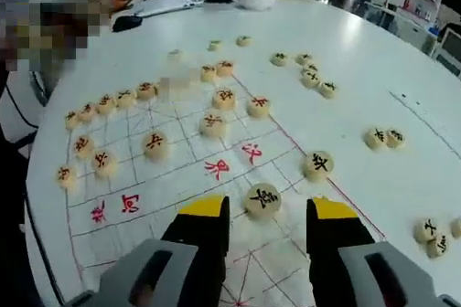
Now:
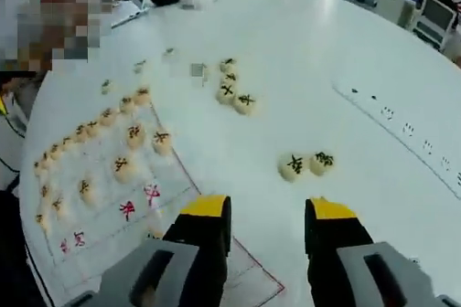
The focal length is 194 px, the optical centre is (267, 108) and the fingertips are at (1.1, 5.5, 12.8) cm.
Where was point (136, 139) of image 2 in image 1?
[228, 101]
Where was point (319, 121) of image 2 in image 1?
[385, 111]
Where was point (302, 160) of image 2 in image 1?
[383, 133]
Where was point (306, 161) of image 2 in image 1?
[385, 134]
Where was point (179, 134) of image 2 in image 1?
[274, 105]
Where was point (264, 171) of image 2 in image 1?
[354, 140]
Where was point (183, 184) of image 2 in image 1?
[285, 146]
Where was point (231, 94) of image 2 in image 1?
[317, 80]
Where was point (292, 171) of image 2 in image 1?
[377, 140]
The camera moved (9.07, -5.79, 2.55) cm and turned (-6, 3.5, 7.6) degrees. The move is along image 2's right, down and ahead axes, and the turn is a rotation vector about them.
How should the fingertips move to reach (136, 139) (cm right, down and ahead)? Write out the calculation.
Match in image 1: (228, 101)
Lens distortion: too large to triangulate
Estimated depth: about 17.9 cm
Right of the camera: about -14.6 cm
Down from the camera: about 3.5 cm
Offset = (right, down, depth) - fingertips = (-14.6, 3.5, 17.9) - (1.1, 5.5, 12.8) = (-15.7, -2.0, 5.1) cm
Would the fingertips close on that exact spot? no
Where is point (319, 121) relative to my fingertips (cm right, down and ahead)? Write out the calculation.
Match in image 1: (385, 111)
Lens distortion: too large to triangulate
Estimated depth: about 22.6 cm
Right of the camera: about 6.3 cm
Down from the camera: about 1.7 cm
Offset = (right, down, depth) - fingertips = (6.3, 1.7, 22.6) - (1.1, 5.5, 12.8) = (5.2, -3.8, 9.8) cm
Would the fingertips close on that exact spot? no
